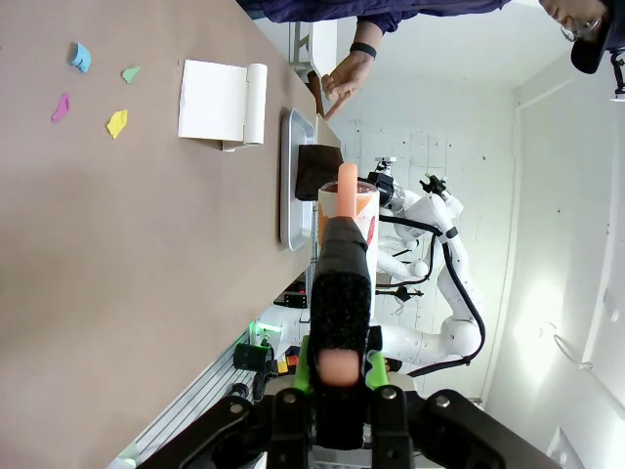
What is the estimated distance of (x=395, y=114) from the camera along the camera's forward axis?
3789mm

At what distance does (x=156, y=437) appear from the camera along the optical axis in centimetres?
56.8

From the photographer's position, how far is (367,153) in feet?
12.890

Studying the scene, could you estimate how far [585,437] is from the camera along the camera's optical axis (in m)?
1.598

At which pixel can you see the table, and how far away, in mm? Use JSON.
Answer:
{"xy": [117, 274], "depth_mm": 313}

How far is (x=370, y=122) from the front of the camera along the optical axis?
3869mm

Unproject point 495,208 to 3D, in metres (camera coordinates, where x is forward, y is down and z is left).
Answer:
(3.648, -0.353, -2.070)

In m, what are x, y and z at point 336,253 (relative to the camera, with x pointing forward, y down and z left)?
(0.104, 0.004, -0.007)

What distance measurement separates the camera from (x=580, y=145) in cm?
213.5

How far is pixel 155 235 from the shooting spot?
14.78 inches

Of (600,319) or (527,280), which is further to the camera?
(527,280)

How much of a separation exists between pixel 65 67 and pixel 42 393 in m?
0.264

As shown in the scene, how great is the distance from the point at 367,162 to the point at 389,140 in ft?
1.178

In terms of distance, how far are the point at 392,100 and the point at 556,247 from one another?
2.376m

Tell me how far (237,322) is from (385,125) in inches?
143.54

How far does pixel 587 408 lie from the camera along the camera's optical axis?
1.688m

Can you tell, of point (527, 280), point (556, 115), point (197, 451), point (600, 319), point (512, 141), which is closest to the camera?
point (197, 451)

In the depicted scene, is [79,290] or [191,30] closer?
[79,290]
